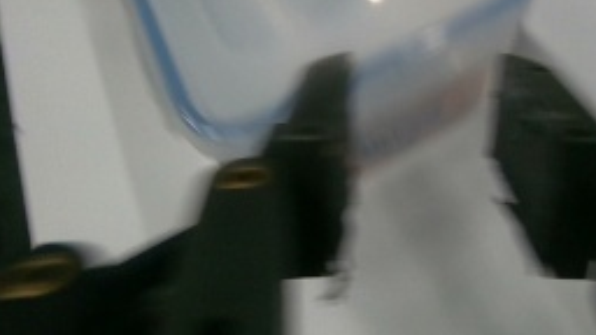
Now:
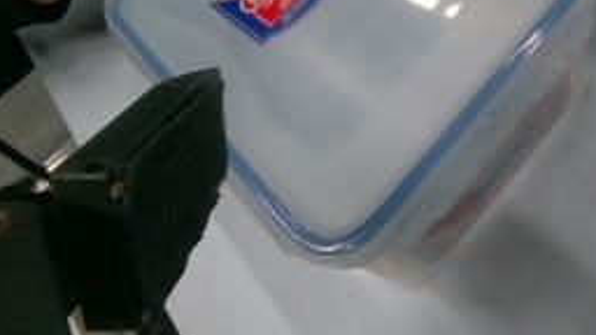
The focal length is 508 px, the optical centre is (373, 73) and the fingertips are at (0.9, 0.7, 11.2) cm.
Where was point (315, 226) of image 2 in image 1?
[204, 111]
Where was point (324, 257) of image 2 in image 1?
[201, 139]
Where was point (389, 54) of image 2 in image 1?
[325, 1]
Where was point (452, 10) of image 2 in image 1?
out of view
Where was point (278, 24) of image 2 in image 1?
out of view
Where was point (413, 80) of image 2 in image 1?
[336, 28]
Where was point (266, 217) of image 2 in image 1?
[160, 87]
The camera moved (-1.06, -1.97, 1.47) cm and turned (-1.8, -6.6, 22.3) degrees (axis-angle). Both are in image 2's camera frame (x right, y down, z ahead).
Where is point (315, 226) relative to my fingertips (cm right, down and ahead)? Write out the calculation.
Match in image 1: (204, 111)
Lens distortion: small
With the camera's turn undone = (204, 111) rotated by (1.8, 6.6, -22.3) degrees = (289, 143)
Disparity in y = 143 - 226 = -83 px
Pixels from centre = 143 - 73 = 70 px
Depth = (focal length * move down - pixels from centre * move ahead) / disparity = (508 * (-1.97) - 70 * 1.47) / (-83) = (-1000.76 - 102.9) / (-83) = -1103.66 / (-83) = 13.3 cm
Right of the camera = (x - centre x) * depth / focal length = (315 - 373) * 13.3 / 508 = -1.5 cm
Down from the camera = (y - centre y) * depth / focal length = (226 - 73) * 13.3 / 508 = 4.0 cm
From the fingertips = (right, down, depth) - fingertips = (-1.5, 4.0, 13.3) - (0.9, 0.7, 11.2) = (-2.4, 3.3, 2.1) cm
Would closing now pinch that exact spot? no
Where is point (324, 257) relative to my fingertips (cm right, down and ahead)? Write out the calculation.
Match in image 1: (201, 139)
Lens distortion: small
With the camera's turn undone = (201, 139) rotated by (1.8, 6.6, -22.3) degrees = (297, 169)
Disparity in y = 169 - 257 = -88 px
Pixels from centre = 169 - 73 = 96 px
Depth = (focal length * move down - pixels from centre * move ahead) / disparity = (508 * (-1.97) - 96 * 1.47) / (-88) = (-1000.76 - 141.12) / (-88) = -1141.88 / (-88) = 13.0 cm
Right of the camera = (x - centre x) * depth / focal length = (324 - 373) * 13.0 / 508 = -1.3 cm
Down from the camera = (y - centre y) * depth / focal length = (257 - 73) * 13.0 / 508 = 4.7 cm
From the fingertips = (right, down, depth) - fingertips = (-1.3, 4.7, 13.0) - (0.9, 0.7, 11.2) = (-2.2, 4.0, 1.8) cm
Would closing now pinch that exact spot? no
